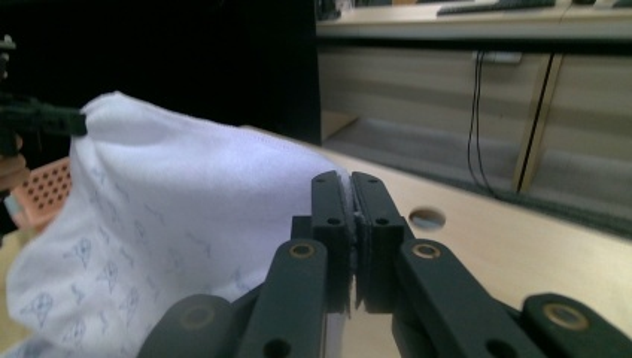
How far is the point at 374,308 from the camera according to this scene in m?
0.081

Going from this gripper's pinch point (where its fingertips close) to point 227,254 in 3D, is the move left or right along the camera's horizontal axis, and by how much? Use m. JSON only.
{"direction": "left", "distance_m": 0.055}

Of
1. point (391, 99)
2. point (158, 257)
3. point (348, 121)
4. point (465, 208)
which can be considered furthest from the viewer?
point (348, 121)

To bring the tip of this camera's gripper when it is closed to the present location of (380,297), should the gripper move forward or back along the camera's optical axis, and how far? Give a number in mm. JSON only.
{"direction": "back", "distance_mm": 32}

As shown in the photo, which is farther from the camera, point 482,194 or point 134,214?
point 482,194

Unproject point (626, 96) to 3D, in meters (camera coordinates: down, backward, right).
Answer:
(-0.276, -1.080, 1.042)

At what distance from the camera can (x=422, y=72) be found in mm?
1443

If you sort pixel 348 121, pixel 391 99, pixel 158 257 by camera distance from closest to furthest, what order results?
pixel 158 257, pixel 391 99, pixel 348 121

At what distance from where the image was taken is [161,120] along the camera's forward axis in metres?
0.216

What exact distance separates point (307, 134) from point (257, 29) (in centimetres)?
53.7

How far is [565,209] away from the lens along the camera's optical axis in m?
1.326

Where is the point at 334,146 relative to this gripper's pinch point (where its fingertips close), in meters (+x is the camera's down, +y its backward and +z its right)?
(-0.206, -1.943, 0.112)

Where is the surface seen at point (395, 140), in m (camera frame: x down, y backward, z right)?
(-0.231, -1.993, 0.493)

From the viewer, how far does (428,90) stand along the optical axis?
1.469 meters

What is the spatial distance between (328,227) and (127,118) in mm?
204

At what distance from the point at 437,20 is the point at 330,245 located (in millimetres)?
1364

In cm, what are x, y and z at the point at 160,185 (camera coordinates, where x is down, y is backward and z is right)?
(0.4, -18.7, -9.0)

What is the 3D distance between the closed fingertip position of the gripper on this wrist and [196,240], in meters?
0.101

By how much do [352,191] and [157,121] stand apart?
16.7 centimetres

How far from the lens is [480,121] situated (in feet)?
4.584

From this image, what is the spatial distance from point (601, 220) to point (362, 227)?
162.0 cm

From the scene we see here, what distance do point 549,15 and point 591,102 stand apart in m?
0.354

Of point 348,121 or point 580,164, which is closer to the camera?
point 580,164

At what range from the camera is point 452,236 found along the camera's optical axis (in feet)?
1.359

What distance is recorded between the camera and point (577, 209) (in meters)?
1.317

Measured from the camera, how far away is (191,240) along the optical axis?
0.177m

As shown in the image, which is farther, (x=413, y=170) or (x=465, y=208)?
(x=413, y=170)
